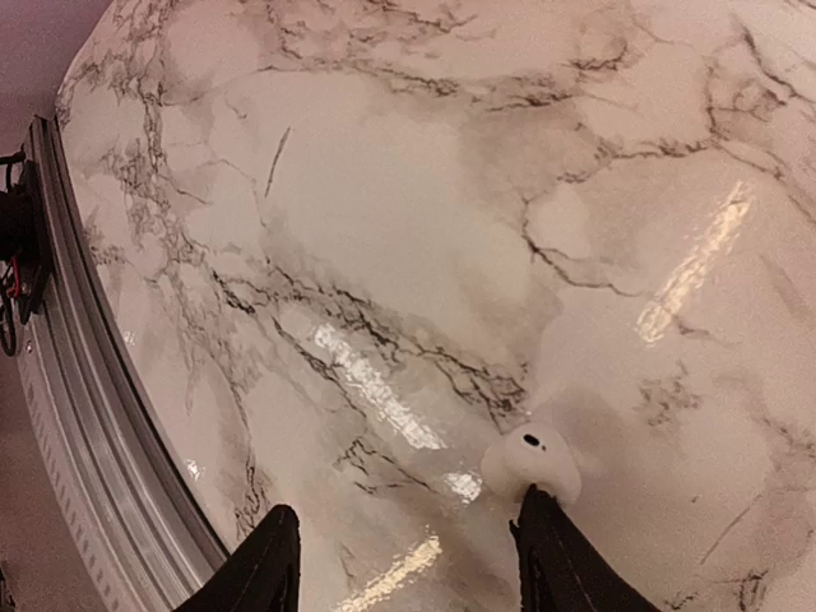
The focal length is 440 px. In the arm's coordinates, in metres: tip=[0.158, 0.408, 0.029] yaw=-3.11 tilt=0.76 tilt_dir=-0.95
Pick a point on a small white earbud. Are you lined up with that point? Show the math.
Small white earbud: pixel (531, 455)
Going straight down, the gripper lands at: (439, 501)
Error right in the picture ≈ 0.025 m
Error up in the picture ≈ 0.014 m
Picture right, in the arm's axes = (cos(yaw), sin(yaw)) = (cos(-3.11), sin(-3.11)) = (-1.000, -0.032)
Picture up, in the arm's axes = (-sin(yaw), cos(yaw)) = (0.032, -1.000)
Move = error right * picture right + error up * picture up = 0.025 * (-1.000, -0.032) + 0.014 * (0.032, -1.000) = (-0.025, -0.015) m
New position = tip + move = (0.158, 0.408) + (-0.025, -0.015) = (0.133, 0.393) m
Distance to move = sqrt((-0.025)^2 + (-0.015)^2) = 0.029 m
Lined up (within 0.02 m)? 0.029 >= 0.02, so no
